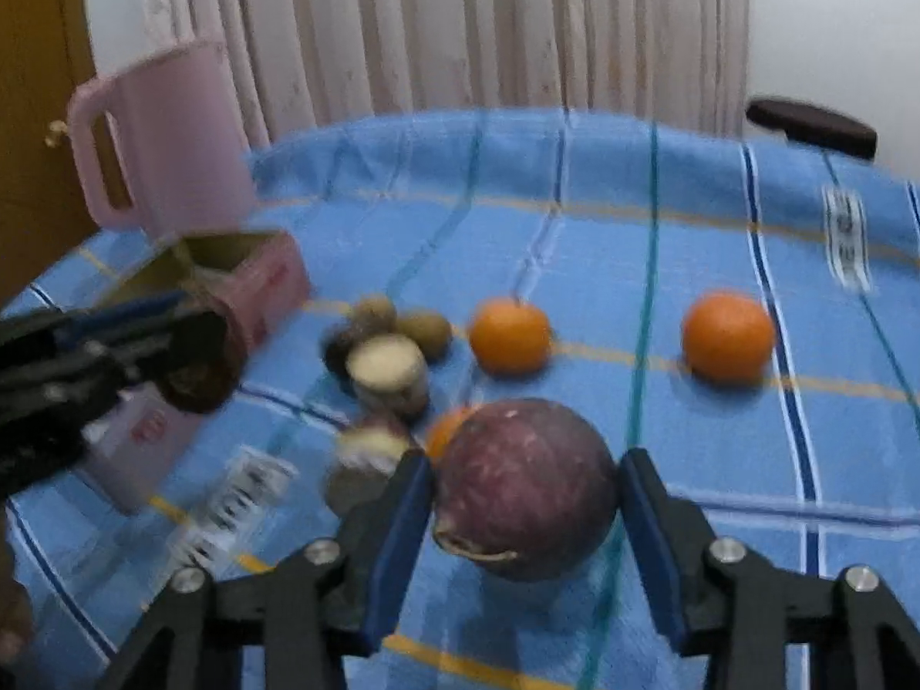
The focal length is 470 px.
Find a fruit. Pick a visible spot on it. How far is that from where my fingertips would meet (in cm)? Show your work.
Where the fingertips would meet: pixel (525, 472), depth ≈ 12.9 cm
Fruit: pixel (525, 488), depth ≈ 10.0 cm
Forward = object depth - fingertip depth = 10.0 - 12.9 = -2.9 cm
Right of the fingertips ≈ 0.0 cm
Down from the fingertips ≈ -0.5 cm
Total distance = √(forward² + right² + down²) = √((-2.9)² + 0.0² + (-0.5)²) = 2.9 cm
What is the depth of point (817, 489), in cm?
15.8
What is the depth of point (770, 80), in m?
1.913
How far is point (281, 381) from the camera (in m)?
0.232
